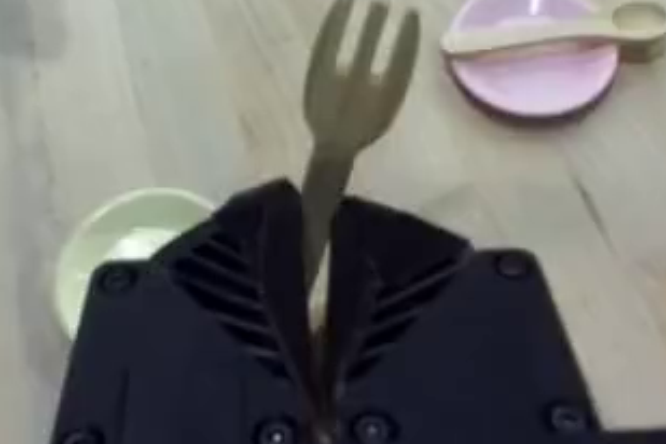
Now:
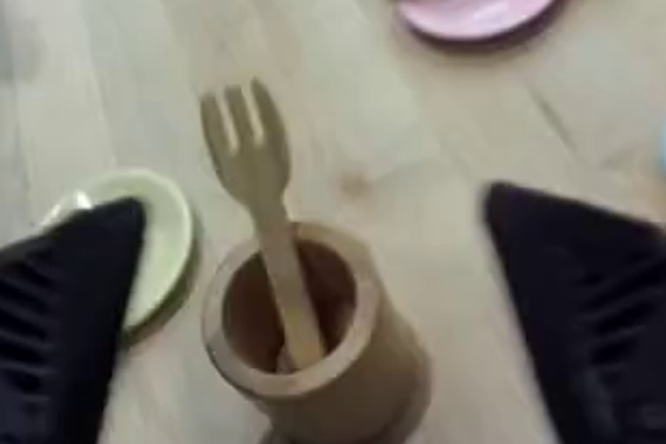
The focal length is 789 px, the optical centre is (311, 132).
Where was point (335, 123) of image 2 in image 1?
[381, 174]
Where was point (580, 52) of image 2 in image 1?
[619, 146]
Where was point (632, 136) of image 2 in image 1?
[661, 240]
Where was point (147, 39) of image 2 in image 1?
[185, 42]
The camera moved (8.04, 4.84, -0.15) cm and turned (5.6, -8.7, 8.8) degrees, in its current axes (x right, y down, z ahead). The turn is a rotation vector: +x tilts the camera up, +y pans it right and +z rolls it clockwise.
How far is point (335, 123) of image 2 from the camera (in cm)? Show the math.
Same point in image 1: (381, 174)
Lens distortion: small
Without the rotation = (381, 174) rotated by (-5.6, 8.7, -8.8) degrees = (517, 233)
Shift in x = 517 − 335 = 182 px
Pixels from centre = 517 − 311 = 206 px
Depth = (focal length × move right − pixels from centre × move ahead) ÷ shift = (789 × 8.04 − 206 × (-0.15)) ÷ 182 = (6343.56 − (-30.9)) ÷ 182 = 6374.46 ÷ 182 = 35.0 cm
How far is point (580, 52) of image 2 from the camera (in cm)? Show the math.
Same point in image 1: (619, 146)
Lens distortion: small
Without the rotation = (619, 146) rotated by (-5.6, 8.7, -8.8) degrees = (773, 166)
Shift in x = 773 − 580 = 193 px
Pixels from centre = 773 − 311 = 462 px
Depth = (focal length × move right − pixels from centre × move ahead) ÷ shift = (789 × 8.04 − 462 × (-0.15)) ÷ 193 = (6343.56 − (-69.3)) ÷ 193 = 6412.86 ÷ 193 = 33.2 cm
